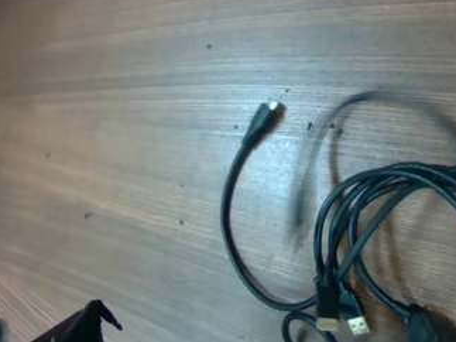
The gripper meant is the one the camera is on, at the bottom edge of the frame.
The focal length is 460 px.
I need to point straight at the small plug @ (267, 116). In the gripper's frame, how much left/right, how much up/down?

It's 0.4 centimetres right and 5.1 centimetres down in the gripper's frame.

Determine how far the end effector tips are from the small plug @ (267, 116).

30.2 centimetres from the fingertips.

